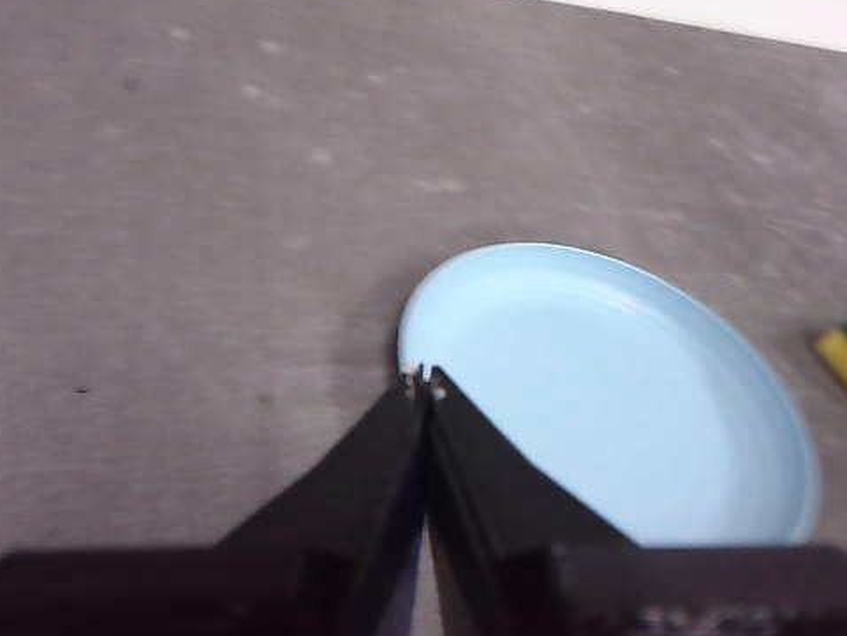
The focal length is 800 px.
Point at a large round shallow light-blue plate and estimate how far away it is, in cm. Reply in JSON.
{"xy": [627, 390], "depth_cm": 41.2}
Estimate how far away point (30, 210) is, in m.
0.40
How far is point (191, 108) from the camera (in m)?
0.51
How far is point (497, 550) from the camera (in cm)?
7.7
